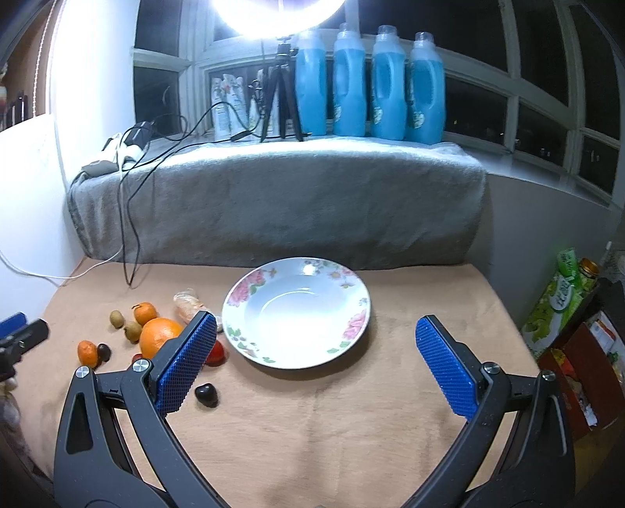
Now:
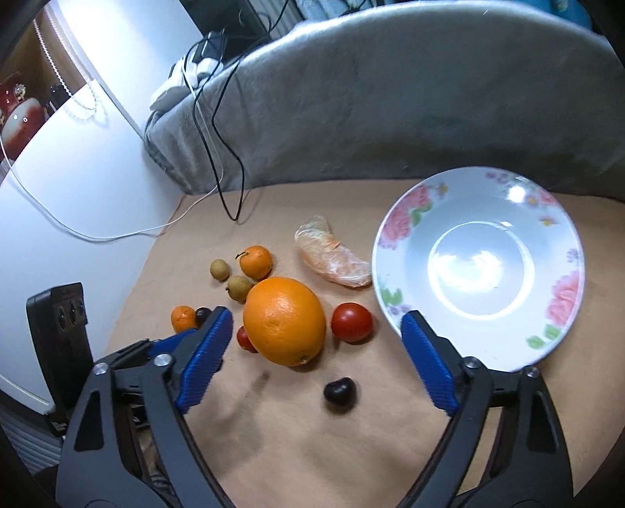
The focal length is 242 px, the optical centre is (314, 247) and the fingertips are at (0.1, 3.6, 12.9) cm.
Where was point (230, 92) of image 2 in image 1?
[146, 185]
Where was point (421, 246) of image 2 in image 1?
[256, 305]
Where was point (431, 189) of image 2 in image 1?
[265, 272]
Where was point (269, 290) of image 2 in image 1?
[159, 324]
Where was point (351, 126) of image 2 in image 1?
[219, 227]
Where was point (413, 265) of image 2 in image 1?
[250, 316]
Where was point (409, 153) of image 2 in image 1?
[255, 249]
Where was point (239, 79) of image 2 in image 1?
[155, 177]
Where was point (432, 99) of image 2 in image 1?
[271, 212]
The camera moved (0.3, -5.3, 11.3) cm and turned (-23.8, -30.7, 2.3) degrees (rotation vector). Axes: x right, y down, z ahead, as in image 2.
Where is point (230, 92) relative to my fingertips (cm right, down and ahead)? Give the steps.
Match in image 1: (146, 185)
Lens distortion: too large to triangulate
Depth ≈ 23.1 cm
Right of the camera ≈ -10.0 cm
Down from the camera ≈ -18.4 cm
From the fingertips = (right, down, depth) − fingertips = (-10.0, -18.4, 23.1) − (0.1, 3.6, 12.9) = (-10.1, -22.0, 10.2) cm
Is that point where the fingertips would close? no
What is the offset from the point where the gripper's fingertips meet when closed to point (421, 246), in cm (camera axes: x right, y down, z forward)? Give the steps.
Match in image 1: (256, 305)
Lens distortion: too large to triangulate
Depth ≈ 19.0 cm
Right of the camera ≈ 9.0 cm
Down from the camera ≈ -0.1 cm
From the fingertips = (right, down, depth) − fingertips = (9.0, -0.1, 19.0) − (0.1, 3.6, 12.9) = (8.9, -3.7, 6.1) cm
Is that point where the fingertips would close? no
